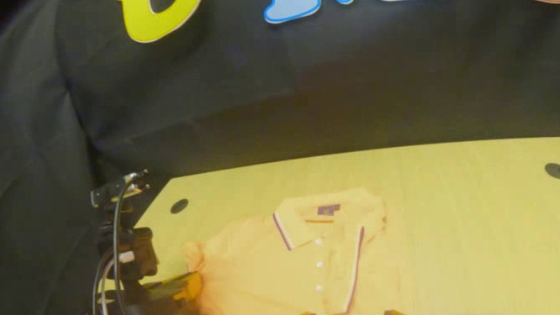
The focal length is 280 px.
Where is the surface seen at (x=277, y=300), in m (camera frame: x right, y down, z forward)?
(-0.012, 0.204, 0.301)

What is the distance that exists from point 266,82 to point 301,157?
21.8 centimetres

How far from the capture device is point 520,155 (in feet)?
1.280

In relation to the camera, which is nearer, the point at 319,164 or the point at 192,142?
the point at 319,164

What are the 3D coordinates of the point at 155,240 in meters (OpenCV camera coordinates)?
(-0.286, 0.189, 0.529)

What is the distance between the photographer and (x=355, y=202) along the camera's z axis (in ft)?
1.417

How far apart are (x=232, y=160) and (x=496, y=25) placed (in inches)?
27.34

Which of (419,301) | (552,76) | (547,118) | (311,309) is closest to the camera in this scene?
(419,301)

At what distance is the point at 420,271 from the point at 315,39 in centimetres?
47.0

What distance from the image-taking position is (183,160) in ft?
2.431

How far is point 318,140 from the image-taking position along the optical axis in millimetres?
601

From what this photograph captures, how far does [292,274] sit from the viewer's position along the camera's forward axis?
0.337 metres

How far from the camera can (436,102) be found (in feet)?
1.521

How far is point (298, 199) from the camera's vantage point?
49.0 cm

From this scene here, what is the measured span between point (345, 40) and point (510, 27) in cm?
32.5

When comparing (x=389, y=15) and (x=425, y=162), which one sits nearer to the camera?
(x=389, y=15)

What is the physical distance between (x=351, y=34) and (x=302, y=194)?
1.170 feet

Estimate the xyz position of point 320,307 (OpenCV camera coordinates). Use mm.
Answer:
(40, 200, 271)

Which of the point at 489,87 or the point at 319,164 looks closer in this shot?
the point at 489,87

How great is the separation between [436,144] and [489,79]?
209mm

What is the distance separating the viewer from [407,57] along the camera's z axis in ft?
1.405

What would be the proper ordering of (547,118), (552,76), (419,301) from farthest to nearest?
(547,118) → (552,76) → (419,301)

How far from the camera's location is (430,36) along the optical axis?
38.8 cm
